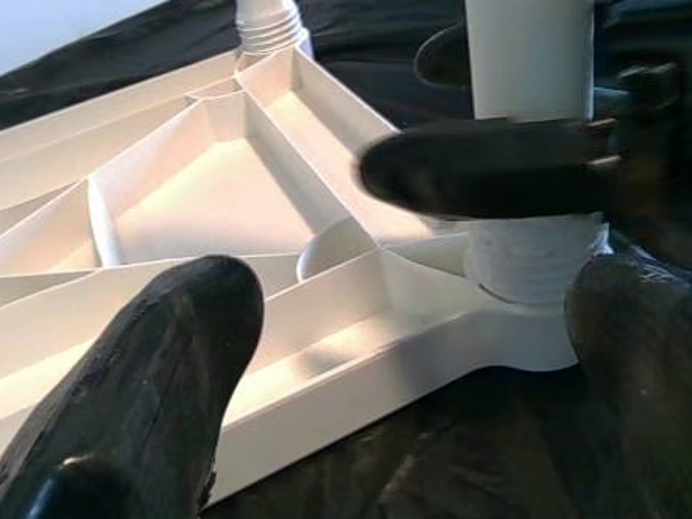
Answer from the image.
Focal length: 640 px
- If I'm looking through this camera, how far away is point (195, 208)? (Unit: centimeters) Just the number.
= 32.9
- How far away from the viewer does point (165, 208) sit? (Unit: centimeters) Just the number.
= 33.5
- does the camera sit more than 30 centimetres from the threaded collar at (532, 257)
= no
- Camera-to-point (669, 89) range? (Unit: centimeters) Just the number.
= 14.9
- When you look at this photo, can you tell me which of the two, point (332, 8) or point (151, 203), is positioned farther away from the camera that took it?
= point (332, 8)
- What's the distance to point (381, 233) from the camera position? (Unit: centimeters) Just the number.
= 27.5
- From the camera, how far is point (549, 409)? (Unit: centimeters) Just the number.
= 21.6
